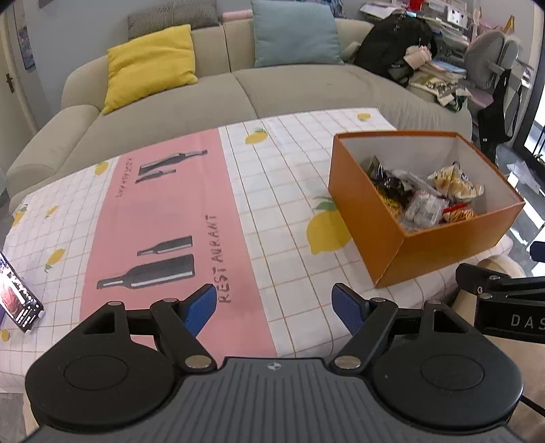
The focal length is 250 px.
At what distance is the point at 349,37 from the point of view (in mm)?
1032

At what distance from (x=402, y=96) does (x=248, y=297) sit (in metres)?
0.942

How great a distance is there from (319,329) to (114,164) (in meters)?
0.628

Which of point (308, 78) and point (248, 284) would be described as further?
point (308, 78)

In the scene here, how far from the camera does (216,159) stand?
534 millimetres

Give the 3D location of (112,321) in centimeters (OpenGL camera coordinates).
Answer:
(-6.1, -3.5, -7.7)

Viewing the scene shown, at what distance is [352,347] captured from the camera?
67 mm

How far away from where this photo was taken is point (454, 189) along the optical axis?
36.0 cm

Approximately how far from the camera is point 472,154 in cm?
36.5

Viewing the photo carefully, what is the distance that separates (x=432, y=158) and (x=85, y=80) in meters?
1.539

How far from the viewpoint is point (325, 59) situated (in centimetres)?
102.0

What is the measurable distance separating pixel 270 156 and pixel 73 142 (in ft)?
2.738

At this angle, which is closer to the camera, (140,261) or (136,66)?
(140,261)

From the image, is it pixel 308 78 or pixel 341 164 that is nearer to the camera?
pixel 341 164

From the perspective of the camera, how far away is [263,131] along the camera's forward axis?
0.609 m

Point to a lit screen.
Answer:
(18, 300)

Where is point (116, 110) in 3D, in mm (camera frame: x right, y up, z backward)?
(-670, 500, -844)

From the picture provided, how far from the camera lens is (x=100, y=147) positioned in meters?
0.655
